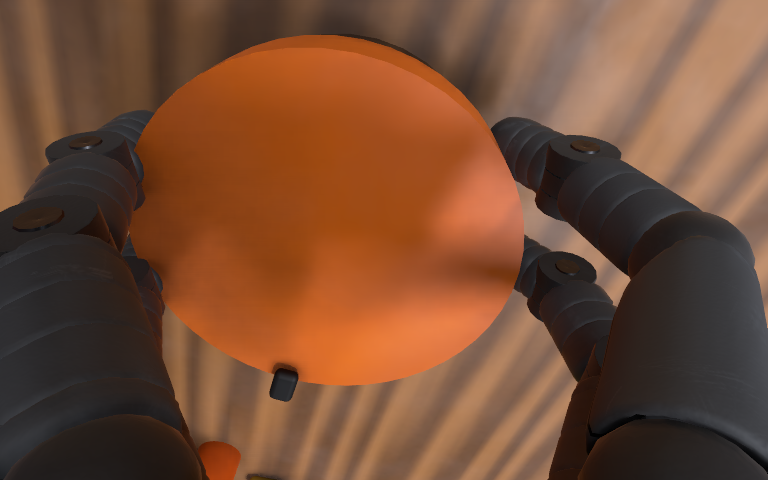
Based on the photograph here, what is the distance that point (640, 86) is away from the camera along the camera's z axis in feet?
0.46

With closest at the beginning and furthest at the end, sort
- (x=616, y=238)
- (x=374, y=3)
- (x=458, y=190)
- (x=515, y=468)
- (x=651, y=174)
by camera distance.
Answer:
(x=616, y=238) → (x=458, y=190) → (x=374, y=3) → (x=651, y=174) → (x=515, y=468)

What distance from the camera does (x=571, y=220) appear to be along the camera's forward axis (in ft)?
0.32

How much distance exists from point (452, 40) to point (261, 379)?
18.4 cm

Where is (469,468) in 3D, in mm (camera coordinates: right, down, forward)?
(51, 137, 263)

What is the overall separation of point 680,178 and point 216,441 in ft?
0.89

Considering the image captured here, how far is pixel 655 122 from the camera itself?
0.15 m

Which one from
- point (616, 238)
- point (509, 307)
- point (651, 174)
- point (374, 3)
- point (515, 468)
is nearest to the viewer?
point (616, 238)

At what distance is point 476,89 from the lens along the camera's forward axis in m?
0.14

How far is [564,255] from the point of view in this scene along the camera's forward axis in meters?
0.13

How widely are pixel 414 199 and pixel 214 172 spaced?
0.05 m

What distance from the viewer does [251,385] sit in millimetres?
231

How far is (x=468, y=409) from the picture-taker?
0.23 metres

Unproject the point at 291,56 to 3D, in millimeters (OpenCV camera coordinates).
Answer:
(-20, -39, 93)

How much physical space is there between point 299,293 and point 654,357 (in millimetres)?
96

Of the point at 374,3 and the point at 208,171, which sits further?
the point at 374,3

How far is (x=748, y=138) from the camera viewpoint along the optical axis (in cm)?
14.8

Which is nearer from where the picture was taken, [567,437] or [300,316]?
[567,437]

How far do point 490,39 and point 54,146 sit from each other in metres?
0.12

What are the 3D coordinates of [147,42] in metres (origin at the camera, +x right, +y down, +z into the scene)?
(-0.076, -0.063, 0.140)

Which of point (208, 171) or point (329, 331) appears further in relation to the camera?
point (329, 331)

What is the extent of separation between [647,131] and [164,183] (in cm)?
15.1

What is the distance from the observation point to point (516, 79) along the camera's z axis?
0.14m
